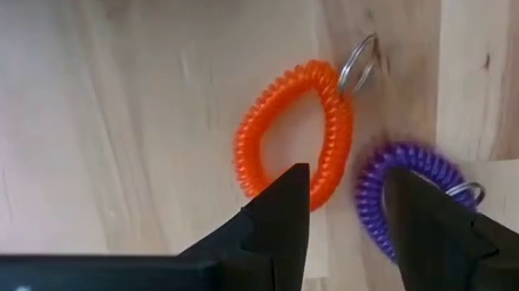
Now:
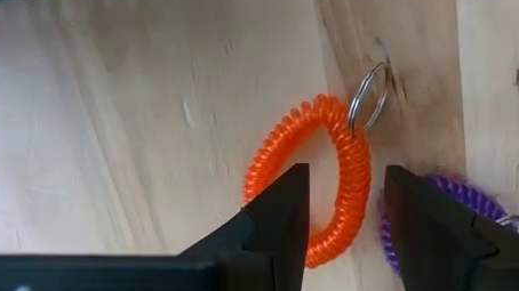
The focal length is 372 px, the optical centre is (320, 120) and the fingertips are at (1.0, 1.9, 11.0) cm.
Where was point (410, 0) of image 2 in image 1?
out of view
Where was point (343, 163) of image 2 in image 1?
[328, 124]
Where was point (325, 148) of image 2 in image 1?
[313, 107]
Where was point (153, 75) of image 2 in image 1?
[154, 30]
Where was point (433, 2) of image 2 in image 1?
out of view
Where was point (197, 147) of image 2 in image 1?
[191, 101]
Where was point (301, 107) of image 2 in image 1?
[294, 70]
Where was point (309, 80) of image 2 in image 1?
[300, 43]
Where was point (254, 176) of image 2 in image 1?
[245, 131]
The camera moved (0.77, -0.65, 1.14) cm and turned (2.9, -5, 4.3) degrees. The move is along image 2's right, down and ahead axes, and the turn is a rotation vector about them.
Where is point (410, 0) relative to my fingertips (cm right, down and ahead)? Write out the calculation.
In image 1: out of view, so can't triangulate
Depth by eye ≈ 12.2 cm
Right of the camera = (x − centre x) × depth ÷ focal length = (410 − 320) × 12.2 ÷ 372 = 3.0 cm
Down from the camera = (y − centre y) × depth ÷ focal length = (0 − 120) × 12.2 ÷ 372 = -3.9 cm
Offset = (right, down, depth) − fingertips = (3.0, -3.9, 12.2) − (1.0, 1.9, 11.0) = (2.0, -5.8, 1.2) cm
If I closed now, would that point be between the fingertips? no
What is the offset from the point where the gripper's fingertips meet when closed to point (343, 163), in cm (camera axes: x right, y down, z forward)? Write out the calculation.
In image 1: (328, 124)
Lens distortion: small
Without the rotation = (328, 124) rotated by (-2.9, 5, -4.3) degrees = (362, 141)
Shift in y = 141 − 163 = -22 px
Pixels from centre = 141 − 120 = 21 px
Depth = (focal length × move down − pixels from centre × move ahead) ÷ shift = (372 × (-0.65) − 21 × 1.14) ÷ (-22) = (-241.8 − 23.94) ÷ (-22) = -265.74 ÷ (-22) = 12.1 cm
Right of the camera = (x − centre x) × depth ÷ focal length = (343 − 320) × 12.1 ÷ 372 = 0.7 cm
Down from the camera = (y − centre y) × depth ÷ focal length = (163 − 120) × 12.1 ÷ 372 = 1.4 cm
Offset = (right, down, depth) − fingertips = (0.7, 1.4, 12.1) − (1.0, 1.9, 11.0) = (-0.3, -0.5, 1.1) cm
If I closed now, would that point be between the fingertips? maybe
